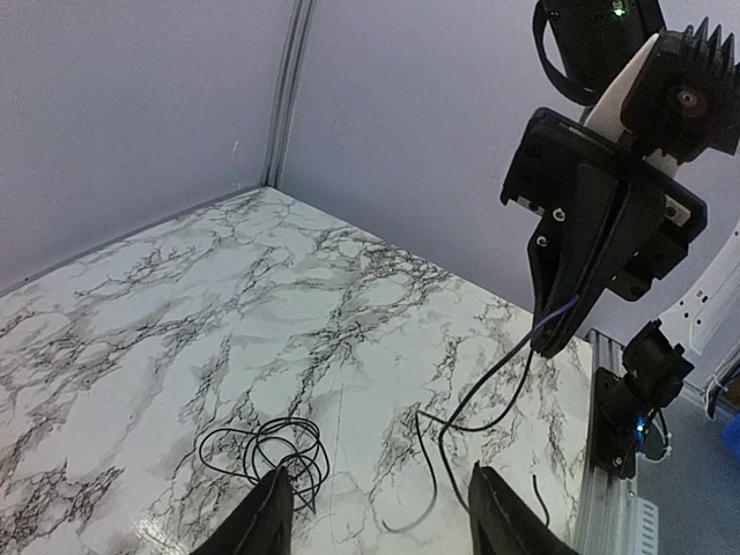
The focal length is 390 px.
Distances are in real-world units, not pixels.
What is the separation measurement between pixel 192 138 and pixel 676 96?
670mm

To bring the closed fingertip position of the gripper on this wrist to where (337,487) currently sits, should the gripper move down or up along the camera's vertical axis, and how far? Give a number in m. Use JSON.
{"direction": "down", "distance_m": 0.124}

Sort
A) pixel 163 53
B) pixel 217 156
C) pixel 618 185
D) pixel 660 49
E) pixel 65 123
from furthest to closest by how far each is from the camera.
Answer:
pixel 217 156
pixel 163 53
pixel 65 123
pixel 618 185
pixel 660 49

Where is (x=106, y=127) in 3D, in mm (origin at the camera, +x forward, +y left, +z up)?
(429, 381, 222)

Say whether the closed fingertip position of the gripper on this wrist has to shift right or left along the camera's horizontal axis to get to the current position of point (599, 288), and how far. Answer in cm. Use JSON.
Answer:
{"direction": "right", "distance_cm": 8.4}

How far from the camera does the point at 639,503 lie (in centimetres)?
34.4

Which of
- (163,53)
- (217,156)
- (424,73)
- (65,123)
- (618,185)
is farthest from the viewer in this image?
(217,156)

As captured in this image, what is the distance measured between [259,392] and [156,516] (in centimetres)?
16.3

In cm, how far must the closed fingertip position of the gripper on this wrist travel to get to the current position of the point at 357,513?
24.5

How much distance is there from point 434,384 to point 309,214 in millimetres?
417

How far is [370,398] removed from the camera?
0.404 m

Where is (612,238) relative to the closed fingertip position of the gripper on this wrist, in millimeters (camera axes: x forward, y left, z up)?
(42, -92, 72)

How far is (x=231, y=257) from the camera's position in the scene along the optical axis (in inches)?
21.50

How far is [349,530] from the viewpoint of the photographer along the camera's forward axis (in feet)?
0.912

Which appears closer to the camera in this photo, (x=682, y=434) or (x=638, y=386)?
(x=638, y=386)

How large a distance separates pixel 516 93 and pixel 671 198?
1.604ft

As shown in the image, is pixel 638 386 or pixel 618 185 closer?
pixel 618 185

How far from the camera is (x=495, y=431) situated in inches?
15.79

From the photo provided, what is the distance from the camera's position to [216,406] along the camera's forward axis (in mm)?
344

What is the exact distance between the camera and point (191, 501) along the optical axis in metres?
0.260

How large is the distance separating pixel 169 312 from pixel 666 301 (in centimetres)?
77.4

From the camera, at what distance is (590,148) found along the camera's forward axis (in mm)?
148

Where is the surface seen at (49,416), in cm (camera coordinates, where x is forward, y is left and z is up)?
(26.5, 31.1, -12.5)

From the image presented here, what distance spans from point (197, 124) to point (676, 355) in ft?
2.532

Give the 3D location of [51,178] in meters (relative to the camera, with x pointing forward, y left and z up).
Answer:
(0.382, 0.435, 0.142)

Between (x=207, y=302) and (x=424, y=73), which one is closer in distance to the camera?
(x=207, y=302)

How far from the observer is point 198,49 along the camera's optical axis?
1.621 feet
